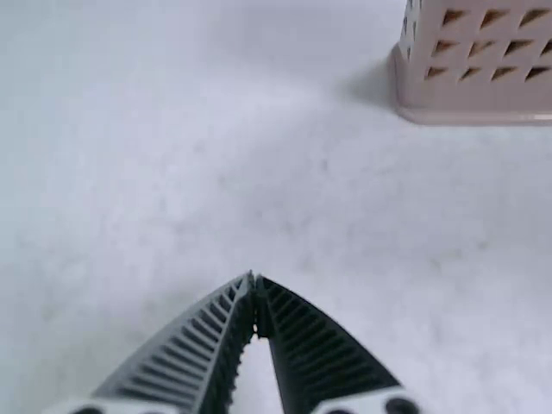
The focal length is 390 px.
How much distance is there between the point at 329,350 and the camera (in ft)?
0.31

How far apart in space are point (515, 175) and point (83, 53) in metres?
0.34

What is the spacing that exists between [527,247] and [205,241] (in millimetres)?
174

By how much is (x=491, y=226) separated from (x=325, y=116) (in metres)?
0.12

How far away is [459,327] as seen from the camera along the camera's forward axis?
189 millimetres

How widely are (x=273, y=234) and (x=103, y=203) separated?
11.2cm

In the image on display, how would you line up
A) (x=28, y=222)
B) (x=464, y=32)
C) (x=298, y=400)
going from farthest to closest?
1. (x=28, y=222)
2. (x=464, y=32)
3. (x=298, y=400)

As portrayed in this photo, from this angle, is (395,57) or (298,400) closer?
(298,400)

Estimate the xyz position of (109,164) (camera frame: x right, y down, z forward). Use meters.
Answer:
(-0.112, -0.030, 0.262)

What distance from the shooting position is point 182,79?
0.30 metres

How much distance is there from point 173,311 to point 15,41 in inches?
12.11

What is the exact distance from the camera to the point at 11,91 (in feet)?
1.02

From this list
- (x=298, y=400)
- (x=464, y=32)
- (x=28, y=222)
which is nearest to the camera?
(x=298, y=400)

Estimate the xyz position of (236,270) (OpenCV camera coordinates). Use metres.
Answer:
(-0.022, 0.034, 0.215)

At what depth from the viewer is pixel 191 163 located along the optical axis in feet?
0.84

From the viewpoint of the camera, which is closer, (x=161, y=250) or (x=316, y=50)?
(x=161, y=250)

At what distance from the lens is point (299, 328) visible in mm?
105

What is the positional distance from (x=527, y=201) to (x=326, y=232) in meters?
0.11

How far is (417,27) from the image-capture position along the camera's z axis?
201 millimetres

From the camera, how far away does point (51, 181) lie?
0.26m

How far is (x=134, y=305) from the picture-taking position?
0.21 metres

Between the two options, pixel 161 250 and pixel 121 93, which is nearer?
pixel 161 250

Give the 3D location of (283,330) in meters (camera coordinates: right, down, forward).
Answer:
(0.002, 0.033, 0.106)
